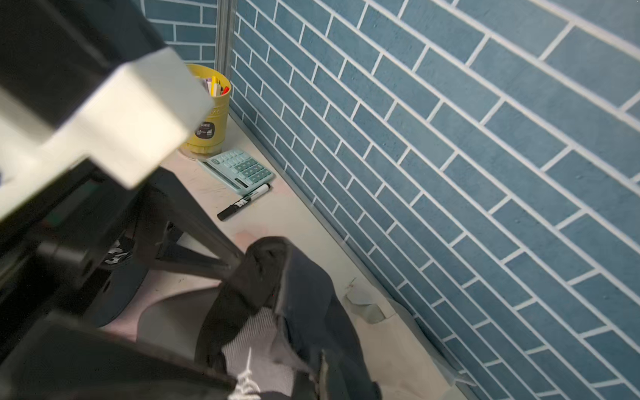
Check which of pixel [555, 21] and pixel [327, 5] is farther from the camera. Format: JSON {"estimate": "pixel [327, 5]"}
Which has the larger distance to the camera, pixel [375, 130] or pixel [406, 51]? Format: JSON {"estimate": "pixel [375, 130]"}
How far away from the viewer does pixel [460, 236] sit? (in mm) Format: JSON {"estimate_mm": 436}
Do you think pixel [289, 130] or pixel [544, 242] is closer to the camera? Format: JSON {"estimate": "pixel [544, 242]"}
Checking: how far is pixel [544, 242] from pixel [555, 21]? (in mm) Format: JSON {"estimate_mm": 251}
